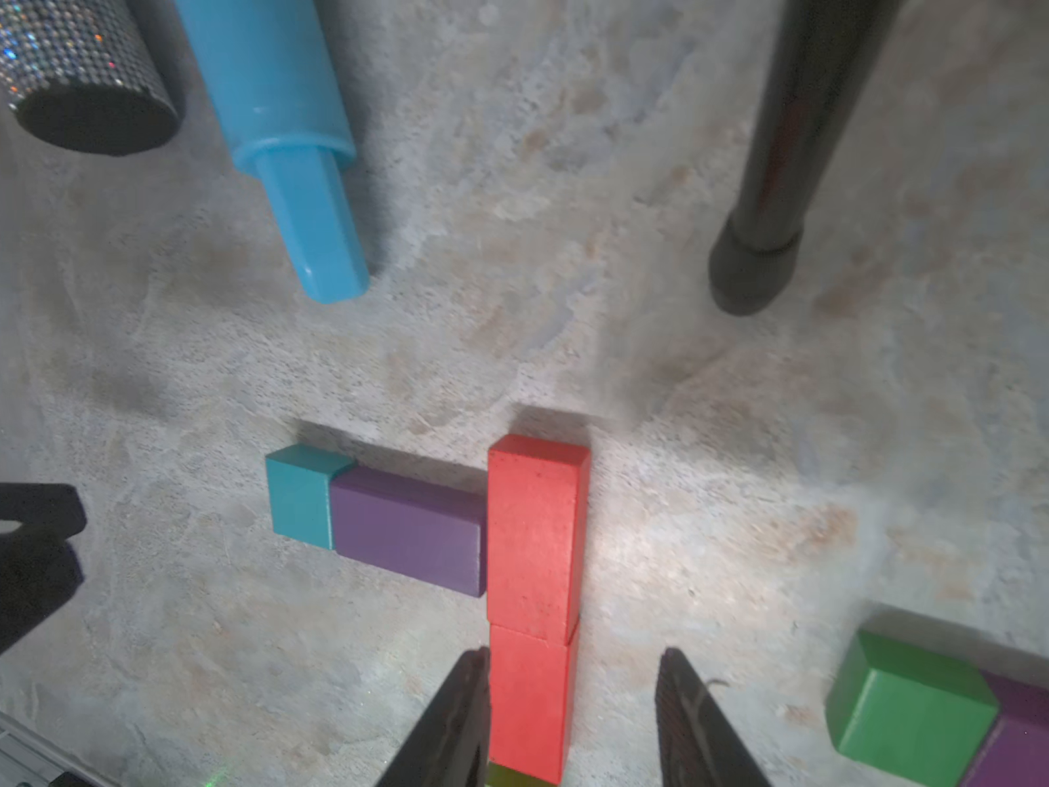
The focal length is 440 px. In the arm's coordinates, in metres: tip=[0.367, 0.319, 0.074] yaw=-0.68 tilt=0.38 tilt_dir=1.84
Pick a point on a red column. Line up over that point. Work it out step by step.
Red column: at (535, 538)
Going straight down, the gripper lands at: (626, 532)
Gap right in the image ~ -0.026 m
Gap up in the image ~ 0.002 m
Image right, in the arm's axes = (cos(yaw), sin(yaw)) = (cos(-0.68), sin(-0.68)) = (0.778, -0.629)
Image up, in the arm's axes = (-sin(yaw), cos(yaw)) = (0.629, 0.778)
Move = gap right * image right + gap up * image up = -0.026 * (0.778, -0.629) + 0.002 * (0.629, 0.778) = (-0.019, 0.018) m
New position = tip + move = (0.367, 0.319) + (-0.019, 0.018) = (0.348, 0.337) m
Length of the move = sqrt((-0.019)**2 + 0.018**2) = 0.026 m
Lined up to begin with (within 0.02 m)? 0.026 >= 0.02, so no
